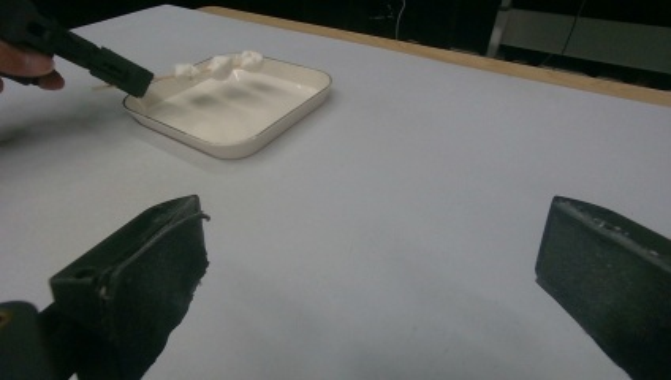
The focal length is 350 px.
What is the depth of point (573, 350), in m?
0.155
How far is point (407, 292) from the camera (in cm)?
17.8
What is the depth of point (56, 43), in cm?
24.3
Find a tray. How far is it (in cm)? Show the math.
Pixel: (227, 114)
Edges: (151, 129), (326, 92)
Span in pixels = sqrt((326 - 151)^2 + (129 - 92)^2) = 179 px
Real span ≈ 15.2 cm
Distance = focal length * real span / span in pixels = 350 * 15.2 / 179 = 29.7 cm
